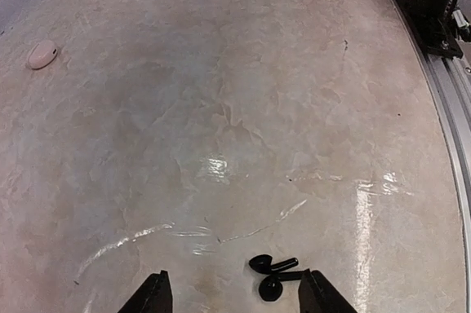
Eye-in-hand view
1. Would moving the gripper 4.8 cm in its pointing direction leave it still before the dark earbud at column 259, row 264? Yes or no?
yes
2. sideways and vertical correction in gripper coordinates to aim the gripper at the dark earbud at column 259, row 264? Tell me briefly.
Move 18 mm to the right and 64 mm down.
